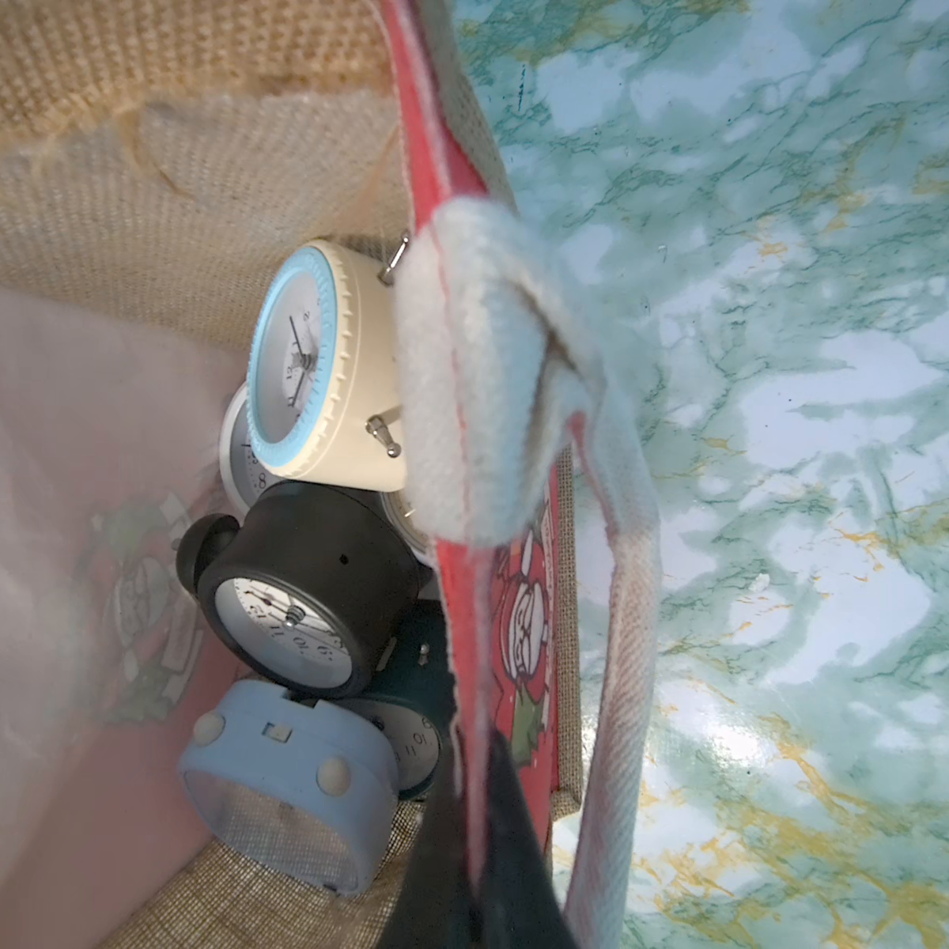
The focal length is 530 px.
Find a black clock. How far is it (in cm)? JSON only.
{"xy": [305, 584], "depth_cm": 21.0}
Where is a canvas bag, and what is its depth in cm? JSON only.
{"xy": [104, 156], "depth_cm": 11.3}
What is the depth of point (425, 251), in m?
0.066
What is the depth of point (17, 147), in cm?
10.7
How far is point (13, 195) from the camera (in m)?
0.122
